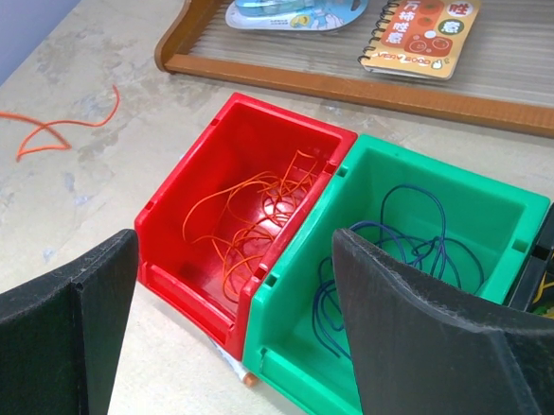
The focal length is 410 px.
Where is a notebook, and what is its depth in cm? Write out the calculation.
Location: (424, 23)
Opposite edges: (374, 29), (465, 39)
Size in pixels = √((465 - 374)² + (39 - 29)²) = 92 px
True size ≈ 8.1 cm
Distance = focal length · true size / size in pixels = 410 · 8.1 / 92 = 36.1 cm
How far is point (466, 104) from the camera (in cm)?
33.9
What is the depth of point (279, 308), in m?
0.276
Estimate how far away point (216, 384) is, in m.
0.323
